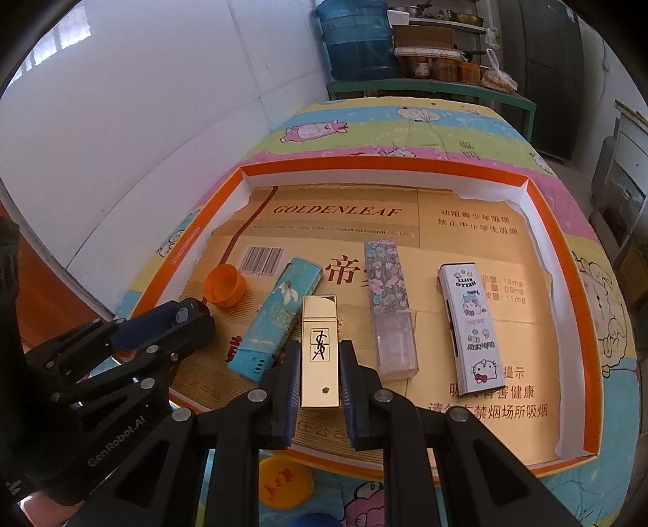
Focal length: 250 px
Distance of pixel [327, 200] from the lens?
0.221 metres.
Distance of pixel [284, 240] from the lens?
0.191 metres.
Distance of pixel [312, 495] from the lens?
0.091 metres.
